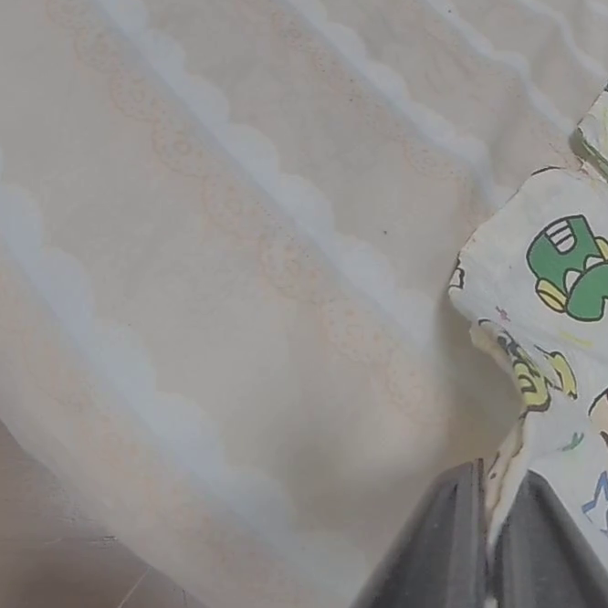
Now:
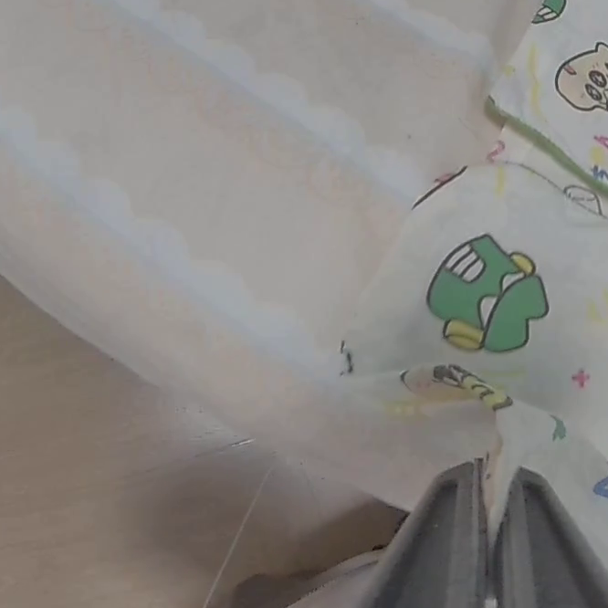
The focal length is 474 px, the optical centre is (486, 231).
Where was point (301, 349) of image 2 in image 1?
[204, 460]
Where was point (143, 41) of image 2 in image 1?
[117, 54]
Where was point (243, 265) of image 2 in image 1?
[155, 338]
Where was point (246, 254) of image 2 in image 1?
[162, 325]
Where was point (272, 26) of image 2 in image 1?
[260, 77]
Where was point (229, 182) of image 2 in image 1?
[164, 234]
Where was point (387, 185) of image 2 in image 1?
[349, 282]
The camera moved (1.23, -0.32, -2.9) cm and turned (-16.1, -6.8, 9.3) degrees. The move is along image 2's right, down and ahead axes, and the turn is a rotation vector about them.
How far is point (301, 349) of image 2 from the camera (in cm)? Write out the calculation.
In image 1: (204, 460)
Lens distortion: too large to triangulate
Depth ≈ 16.7 cm
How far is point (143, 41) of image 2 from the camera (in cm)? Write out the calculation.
In image 1: (117, 54)
Lens distortion: too large to triangulate
Depth ≈ 17.1 cm
